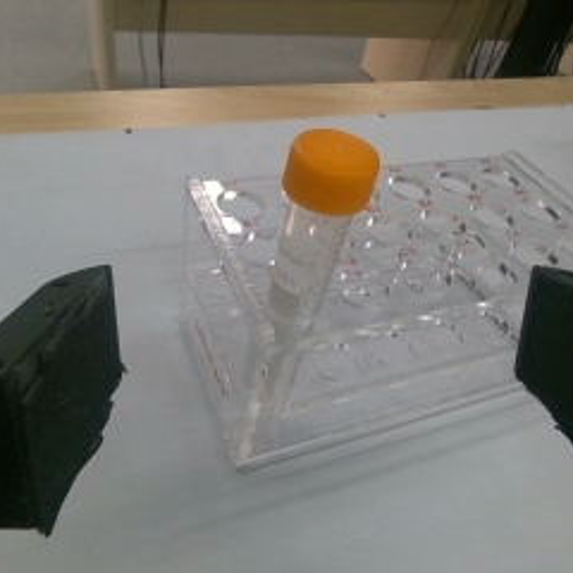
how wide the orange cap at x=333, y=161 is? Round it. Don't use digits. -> two centimetres
